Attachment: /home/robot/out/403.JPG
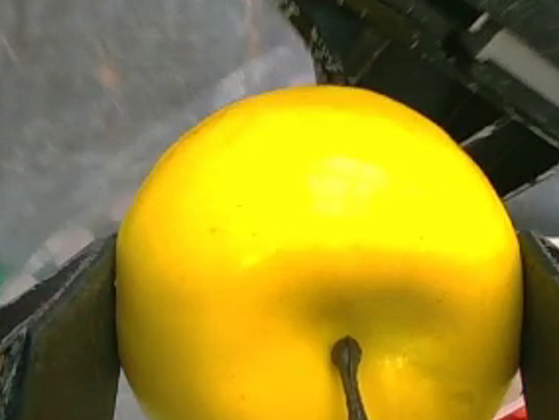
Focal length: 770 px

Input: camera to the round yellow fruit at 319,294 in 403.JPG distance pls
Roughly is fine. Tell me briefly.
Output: Estimated at 12 cm.
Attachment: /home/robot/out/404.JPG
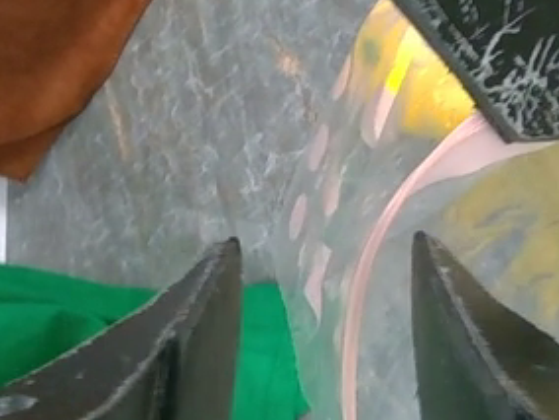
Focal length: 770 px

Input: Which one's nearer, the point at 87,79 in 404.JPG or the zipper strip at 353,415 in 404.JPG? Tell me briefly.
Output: The zipper strip at 353,415 in 404.JPG is in front.
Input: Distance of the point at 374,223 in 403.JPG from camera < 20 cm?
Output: yes
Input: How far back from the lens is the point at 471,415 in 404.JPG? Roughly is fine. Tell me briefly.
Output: Close to 8 cm.
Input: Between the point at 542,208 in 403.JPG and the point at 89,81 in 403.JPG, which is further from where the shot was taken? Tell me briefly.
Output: the point at 89,81 in 403.JPG
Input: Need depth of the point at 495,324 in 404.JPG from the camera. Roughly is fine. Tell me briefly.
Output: Estimated at 10 cm.
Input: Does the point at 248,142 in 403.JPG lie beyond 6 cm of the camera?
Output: yes
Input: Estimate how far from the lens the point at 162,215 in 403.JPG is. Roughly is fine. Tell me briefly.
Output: Roughly 13 cm from the viewpoint.
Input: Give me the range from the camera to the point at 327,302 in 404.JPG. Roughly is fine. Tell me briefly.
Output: Roughly 46 cm from the viewpoint.
